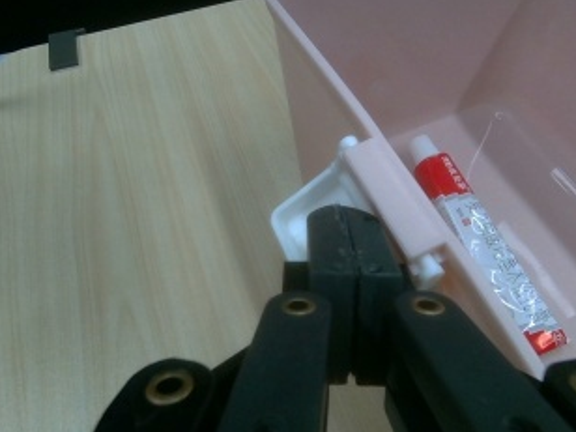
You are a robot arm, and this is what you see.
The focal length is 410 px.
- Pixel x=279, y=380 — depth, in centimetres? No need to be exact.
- Close to 5 centimetres.
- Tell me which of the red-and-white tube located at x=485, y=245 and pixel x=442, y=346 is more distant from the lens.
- The red-and-white tube located at x=485, y=245, it's more distant.
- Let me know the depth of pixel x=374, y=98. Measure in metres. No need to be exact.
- 0.23 metres, roughly.
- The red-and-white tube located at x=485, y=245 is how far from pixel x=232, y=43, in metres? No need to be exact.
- That's roughly 0.23 metres.
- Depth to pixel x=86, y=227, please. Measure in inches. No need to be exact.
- It's about 9 inches away.
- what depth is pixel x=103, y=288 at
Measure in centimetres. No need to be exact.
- The depth is 22 centimetres.
